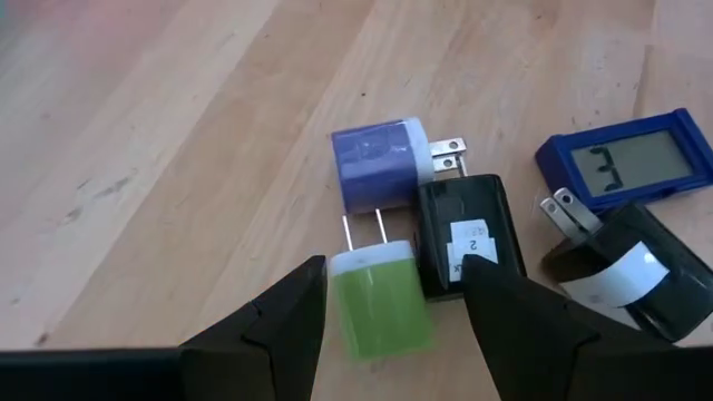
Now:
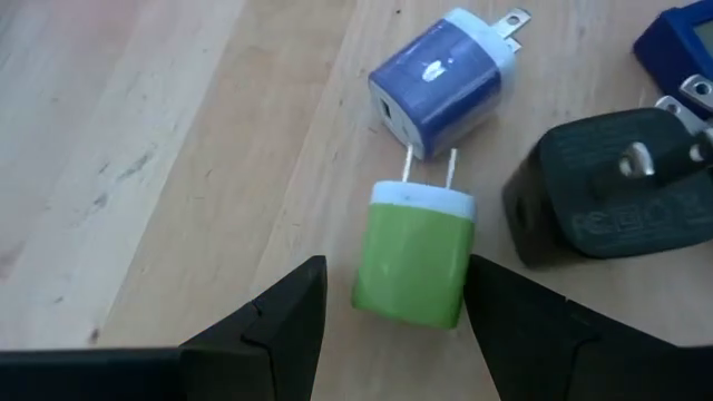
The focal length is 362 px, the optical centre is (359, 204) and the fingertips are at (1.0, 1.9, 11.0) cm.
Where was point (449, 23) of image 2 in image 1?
[400, 125]
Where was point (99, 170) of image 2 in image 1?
[78, 186]
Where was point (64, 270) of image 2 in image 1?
[25, 273]
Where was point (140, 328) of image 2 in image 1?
[92, 335]
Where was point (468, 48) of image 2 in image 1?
[404, 149]
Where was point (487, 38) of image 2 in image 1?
[419, 147]
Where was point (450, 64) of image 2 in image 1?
[386, 156]
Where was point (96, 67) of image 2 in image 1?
[91, 94]
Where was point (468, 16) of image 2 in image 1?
[418, 126]
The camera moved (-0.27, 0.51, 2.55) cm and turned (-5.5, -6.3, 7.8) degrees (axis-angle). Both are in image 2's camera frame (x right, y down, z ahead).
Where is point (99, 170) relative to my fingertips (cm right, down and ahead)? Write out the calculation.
Same point in image 1: (78, 186)
Lens distortion: small
Corrected for the turn = (78, 186) rotated by (5.5, 6.3, -7.8) degrees = (134, 187)
Disparity in x = 134 - 99 = 35 px
Pixels from centre = 134 - 359 = -225 px
Depth = (focal length * move right - pixels from centre * move ahead) / disparity = (362 * (-0.27) - (-225) * 2.55) / 35 = (-97.74 - (-573.75)) / 35 = 476.01 / 35 = 13.6 cm
Right of the camera = (x - centre x) * depth / focal length = (99 - 359) * 13.6 / 362 = -9.8 cm
Down from the camera = (y - centre y) * depth / focal length = (170 - 204) * 13.6 / 362 = -1.3 cm
From the fingertips = (right, down, depth) - fingertips = (-9.8, -1.3, 13.6) - (1.0, 1.9, 11.0) = (-10.8, -3.2, 2.6) cm
Between the fingers? no
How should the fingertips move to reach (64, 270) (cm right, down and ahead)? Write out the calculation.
Same point in image 1: (25, 273)
Lens distortion: small
Corrected for the turn = (25, 273) rotated by (5.5, 6.3, -7.8) degrees = (106, 271)
Disparity in x = 106 - 64 = 42 px
Pixels from centre = 106 - 359 = -253 px
Depth = (focal length * move right - pixels from centre * move ahead) / disparity = (362 * (-0.27) - (-253) * 2.55) / 42 = (-97.74 - (-645.15)) / 42 = 547.41 / 42 = 13.0 cm
Right of the camera: about -10.8 cm
Down from the camera: about 2.4 cm
From the fingertips = (right, down, depth) - fingertips = (-10.8, 2.4, 13.0) - (1.0, 1.9, 11.0) = (-11.8, 0.5, 2.0) cm
Between the fingers? no
